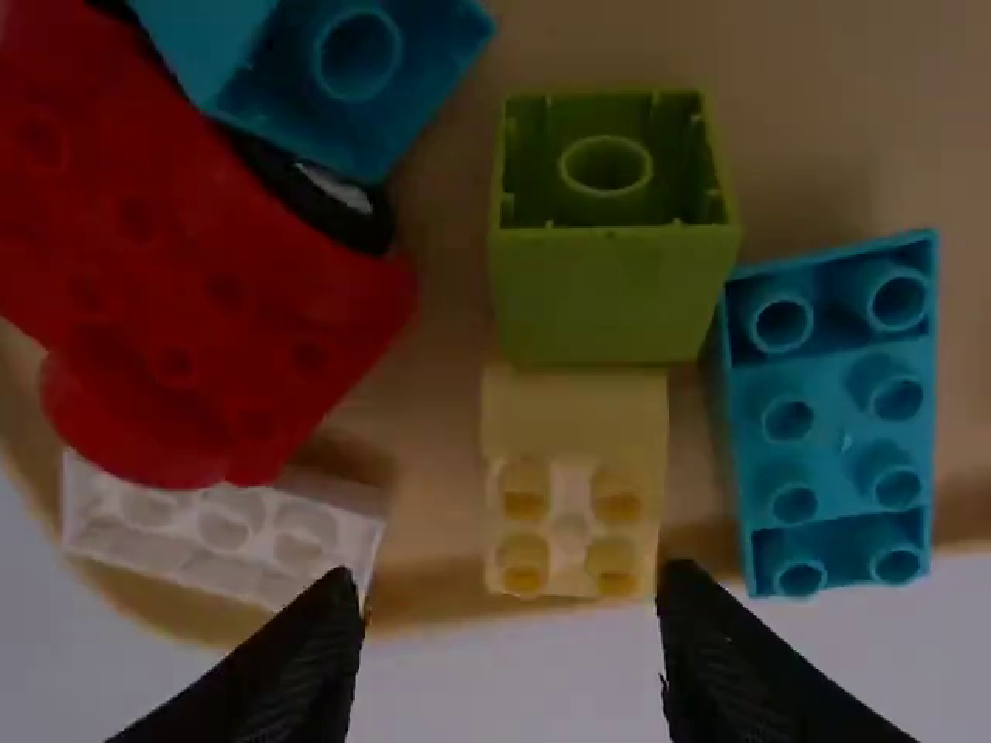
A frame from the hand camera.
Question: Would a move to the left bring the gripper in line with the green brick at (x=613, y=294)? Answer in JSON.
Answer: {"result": false}

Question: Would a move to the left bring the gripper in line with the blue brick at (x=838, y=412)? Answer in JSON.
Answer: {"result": false}

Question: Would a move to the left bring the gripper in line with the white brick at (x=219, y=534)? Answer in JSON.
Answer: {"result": true}

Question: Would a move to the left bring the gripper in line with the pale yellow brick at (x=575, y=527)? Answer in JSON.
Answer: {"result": false}

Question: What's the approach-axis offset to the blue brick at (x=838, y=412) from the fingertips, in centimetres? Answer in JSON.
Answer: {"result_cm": 1.4}

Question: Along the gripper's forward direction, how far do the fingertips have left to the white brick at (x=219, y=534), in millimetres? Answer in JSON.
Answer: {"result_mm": 25}

